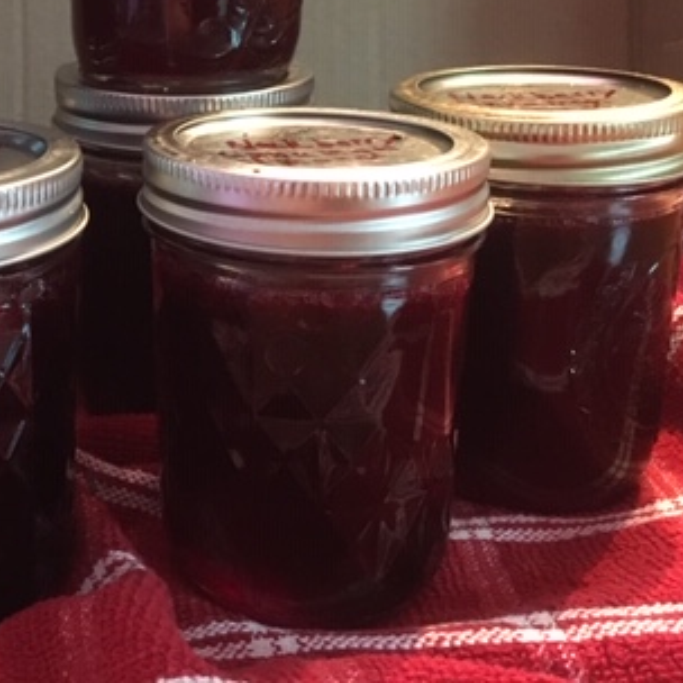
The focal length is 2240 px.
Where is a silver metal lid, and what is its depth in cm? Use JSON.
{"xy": [315, 180], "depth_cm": 45.1}
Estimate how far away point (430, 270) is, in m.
0.46
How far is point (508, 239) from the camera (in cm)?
50.4
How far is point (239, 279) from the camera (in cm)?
46.4
